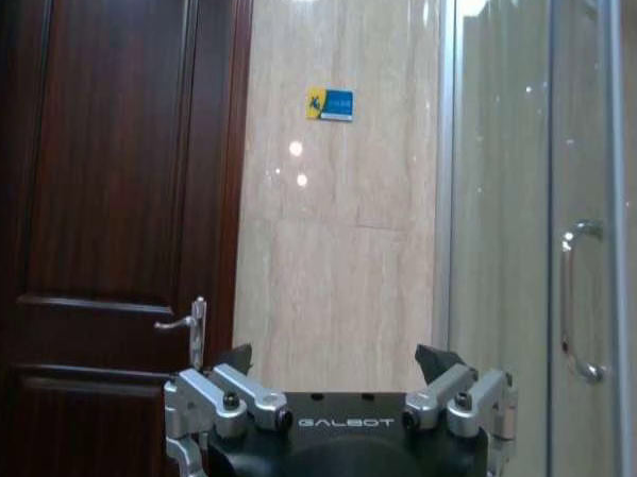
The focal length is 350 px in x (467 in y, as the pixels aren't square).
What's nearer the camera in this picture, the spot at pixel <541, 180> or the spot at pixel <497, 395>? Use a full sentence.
Comparing how far the spot at pixel <541, 180> and the spot at pixel <497, 395> are from the camera, the nearer is the spot at pixel <497, 395>.
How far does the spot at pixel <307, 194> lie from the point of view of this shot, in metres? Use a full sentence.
The spot at pixel <307, 194> is at a depth of 0.896 meters.
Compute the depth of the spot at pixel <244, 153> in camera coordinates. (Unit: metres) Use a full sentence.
The picture puts the spot at pixel <244, 153> at a depth of 0.882 meters.
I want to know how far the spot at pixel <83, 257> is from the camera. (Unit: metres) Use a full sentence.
From where the picture was taken, the spot at pixel <83, 257> is about 0.964 meters away.
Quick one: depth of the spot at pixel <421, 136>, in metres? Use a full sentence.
The depth of the spot at pixel <421, 136> is 0.916 meters.
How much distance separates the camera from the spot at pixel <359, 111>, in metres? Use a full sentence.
In this image, the depth of the spot at pixel <359, 111> is roughly 0.918 meters.
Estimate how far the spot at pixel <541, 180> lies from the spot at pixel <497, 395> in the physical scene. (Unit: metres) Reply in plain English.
Straight-line distance, the spot at pixel <497, 395> to the spot at pixel <541, 180>: 0.494 meters.
